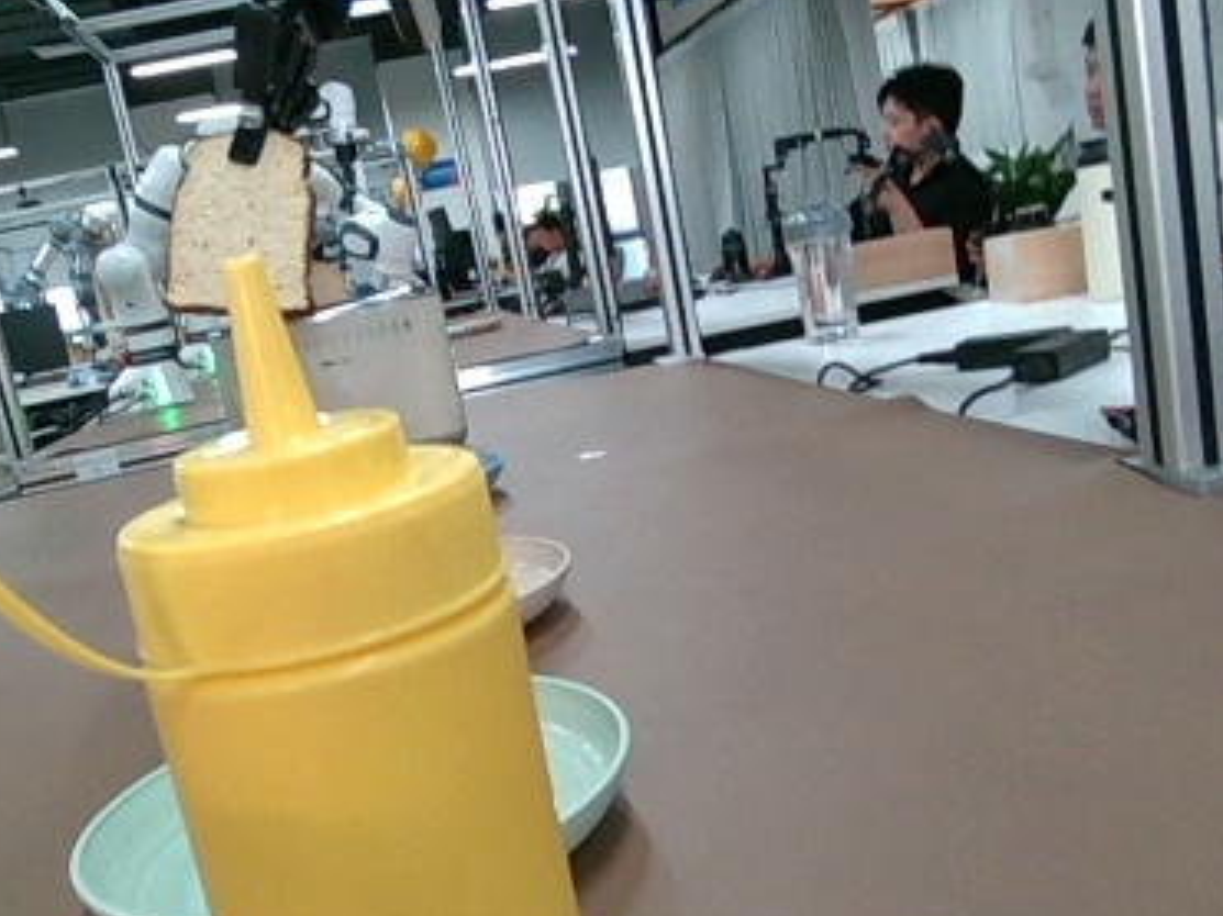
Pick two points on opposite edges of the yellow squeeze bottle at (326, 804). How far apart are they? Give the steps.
Real size ≈ 5.9 cm
Edges: (192, 835), (542, 755)
Size in the image = sqrt((542 - 192)^2 + (835 - 755)^2) = 359 px
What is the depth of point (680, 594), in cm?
69.8
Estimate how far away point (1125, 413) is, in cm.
84.9
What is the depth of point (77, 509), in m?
1.523
